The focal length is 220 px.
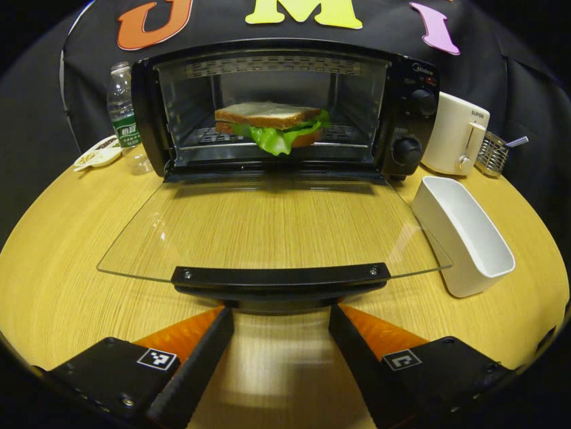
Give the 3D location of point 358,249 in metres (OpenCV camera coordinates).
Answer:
(0.065, 0.035, 0.184)

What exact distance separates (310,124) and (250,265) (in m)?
0.183

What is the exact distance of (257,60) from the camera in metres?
0.219

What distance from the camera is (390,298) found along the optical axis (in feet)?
0.477

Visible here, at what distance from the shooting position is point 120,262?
0.169 m

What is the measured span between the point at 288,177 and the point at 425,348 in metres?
0.229

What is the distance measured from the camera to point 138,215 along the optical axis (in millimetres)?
218

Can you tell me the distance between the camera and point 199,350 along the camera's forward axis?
0.079 meters

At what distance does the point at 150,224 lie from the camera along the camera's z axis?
8.25 inches

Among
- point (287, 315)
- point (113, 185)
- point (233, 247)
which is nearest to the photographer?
point (287, 315)

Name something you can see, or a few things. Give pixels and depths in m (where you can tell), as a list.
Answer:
- wire basket [492,152]
- white rectangular dish [464,236]
- black electric oven [288,111]: 0.222 m
- water bottle [122,111]
- white toaster [454,134]: 0.228 m
- small plate [96,154]

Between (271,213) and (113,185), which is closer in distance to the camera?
(271,213)

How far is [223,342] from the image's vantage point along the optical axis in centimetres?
10.8

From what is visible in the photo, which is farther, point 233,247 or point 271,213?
point 271,213

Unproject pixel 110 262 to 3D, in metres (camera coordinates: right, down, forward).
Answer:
(-0.184, 0.057, 0.166)

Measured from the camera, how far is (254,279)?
0.116 meters

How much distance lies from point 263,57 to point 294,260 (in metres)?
0.288

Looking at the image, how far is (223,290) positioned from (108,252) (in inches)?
6.60
